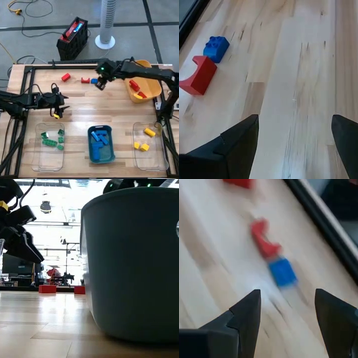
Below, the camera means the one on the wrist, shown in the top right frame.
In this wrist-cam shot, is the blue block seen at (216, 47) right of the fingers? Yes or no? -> no
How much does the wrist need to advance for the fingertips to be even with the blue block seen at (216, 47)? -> 212 millimetres
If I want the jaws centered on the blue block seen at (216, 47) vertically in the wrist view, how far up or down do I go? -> 32 millimetres up
